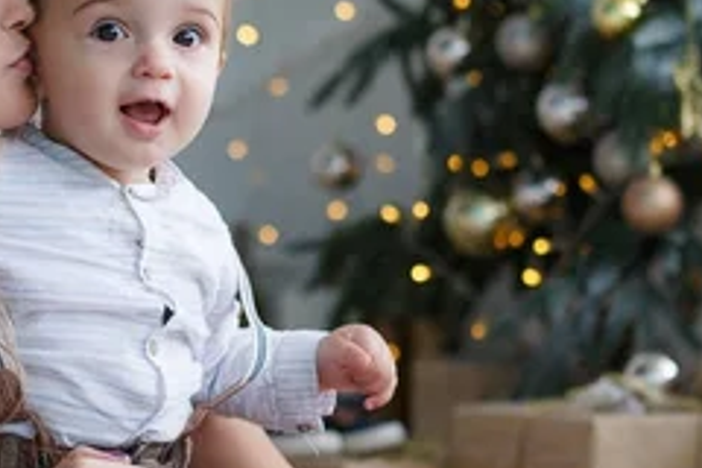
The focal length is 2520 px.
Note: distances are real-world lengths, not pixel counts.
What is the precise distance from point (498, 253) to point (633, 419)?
1.96 feet

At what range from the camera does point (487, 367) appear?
348cm

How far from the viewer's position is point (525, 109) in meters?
3.28

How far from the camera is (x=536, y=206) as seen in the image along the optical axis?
320 cm

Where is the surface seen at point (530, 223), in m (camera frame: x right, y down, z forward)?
(0.23, -0.01, 3.27)

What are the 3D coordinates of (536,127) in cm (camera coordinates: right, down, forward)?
(24, -14, 328)

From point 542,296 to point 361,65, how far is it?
1.75 feet

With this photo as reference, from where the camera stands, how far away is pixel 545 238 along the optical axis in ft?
10.7

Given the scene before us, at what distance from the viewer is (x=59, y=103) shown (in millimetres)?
1676

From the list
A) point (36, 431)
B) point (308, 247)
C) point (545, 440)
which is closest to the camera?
point (36, 431)

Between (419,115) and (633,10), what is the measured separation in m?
0.51

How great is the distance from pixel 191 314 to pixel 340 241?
179 cm

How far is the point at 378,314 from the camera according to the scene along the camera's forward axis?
3.44 metres

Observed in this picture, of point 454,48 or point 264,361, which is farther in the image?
point 454,48

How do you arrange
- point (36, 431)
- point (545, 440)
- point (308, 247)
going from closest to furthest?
point (36, 431) < point (545, 440) < point (308, 247)

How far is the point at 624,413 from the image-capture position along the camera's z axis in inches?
112

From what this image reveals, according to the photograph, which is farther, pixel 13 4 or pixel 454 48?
pixel 454 48

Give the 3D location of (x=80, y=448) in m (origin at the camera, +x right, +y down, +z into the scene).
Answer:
(-0.17, 0.13, 1.57)

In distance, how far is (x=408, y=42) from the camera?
3.41 m

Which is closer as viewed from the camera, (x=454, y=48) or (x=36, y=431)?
(x=36, y=431)

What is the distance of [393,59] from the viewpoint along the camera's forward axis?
13.2 ft

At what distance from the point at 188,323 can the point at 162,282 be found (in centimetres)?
4

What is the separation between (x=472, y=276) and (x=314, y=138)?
68 centimetres
